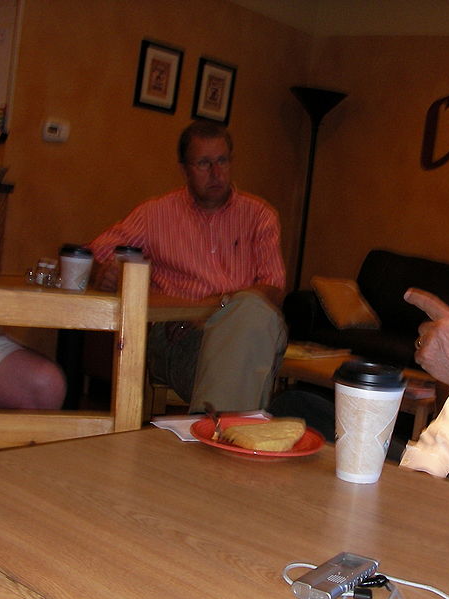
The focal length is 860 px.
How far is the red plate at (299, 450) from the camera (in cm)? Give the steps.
Endpoints: (190, 426), (322, 448)
Real span ≈ 19.1 cm
Apparent span = √((322 − 190)² + (448 − 426)²) = 134 px
Depth = focal length × real span ÷ apparent span = 860 × 19.1 ÷ 134 = 122.6 cm
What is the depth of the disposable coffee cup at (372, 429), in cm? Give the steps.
Endpoints: (369, 362), (369, 484)
Real span ≈ 15.7 cm
Apparent span = 484 − 362 = 122 px
Depth = focal length × real span ÷ apparent span = 860 × 15.7 ÷ 122 = 110.7 cm
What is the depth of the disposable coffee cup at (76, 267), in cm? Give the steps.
Endpoints: (76, 244), (76, 291)
Real span ≈ 14.0 cm
Apparent span = 291 − 244 = 47 px
Depth = focal length × real span ÷ apparent span = 860 × 14.0 ÷ 47 = 256.2 cm
